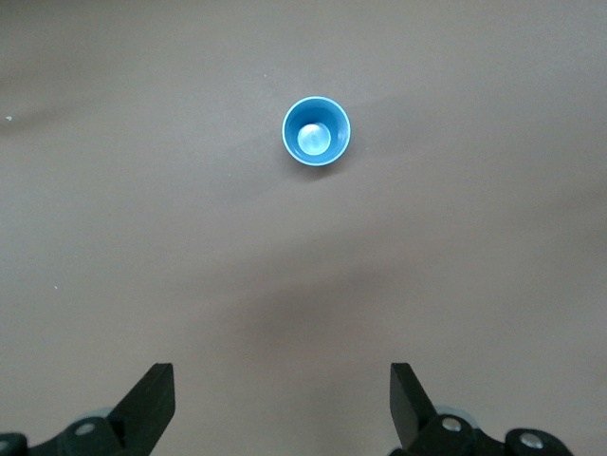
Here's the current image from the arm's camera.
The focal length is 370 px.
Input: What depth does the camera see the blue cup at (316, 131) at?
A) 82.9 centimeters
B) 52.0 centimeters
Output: B) 52.0 centimeters
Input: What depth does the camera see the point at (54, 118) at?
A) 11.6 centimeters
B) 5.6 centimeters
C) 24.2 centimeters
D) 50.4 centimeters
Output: D) 50.4 centimeters
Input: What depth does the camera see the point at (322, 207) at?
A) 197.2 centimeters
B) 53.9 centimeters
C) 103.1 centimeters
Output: B) 53.9 centimeters
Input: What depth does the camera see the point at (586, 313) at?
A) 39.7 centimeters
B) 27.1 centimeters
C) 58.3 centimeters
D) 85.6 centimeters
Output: C) 58.3 centimeters
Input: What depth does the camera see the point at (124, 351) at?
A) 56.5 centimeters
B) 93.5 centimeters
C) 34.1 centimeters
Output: A) 56.5 centimeters
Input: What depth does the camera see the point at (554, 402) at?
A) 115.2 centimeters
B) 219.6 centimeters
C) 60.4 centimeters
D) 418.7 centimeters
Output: C) 60.4 centimeters
